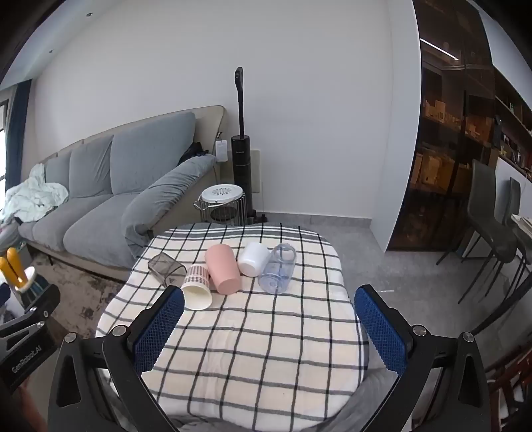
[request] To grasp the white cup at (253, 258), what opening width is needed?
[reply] 6.1 cm
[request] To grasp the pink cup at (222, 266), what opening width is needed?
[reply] 6.3 cm
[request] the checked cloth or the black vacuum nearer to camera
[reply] The checked cloth
